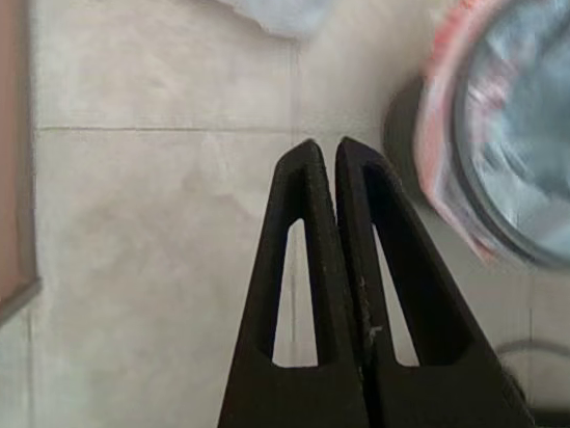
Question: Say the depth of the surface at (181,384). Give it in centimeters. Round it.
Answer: 80 cm

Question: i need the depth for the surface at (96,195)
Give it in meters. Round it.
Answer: 0.78 m

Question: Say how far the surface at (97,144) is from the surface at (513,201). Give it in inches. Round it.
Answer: 18 in

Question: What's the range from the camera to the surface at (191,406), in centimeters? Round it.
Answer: 80 cm

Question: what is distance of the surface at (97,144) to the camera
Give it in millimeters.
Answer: 772 mm

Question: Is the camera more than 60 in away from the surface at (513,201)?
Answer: no

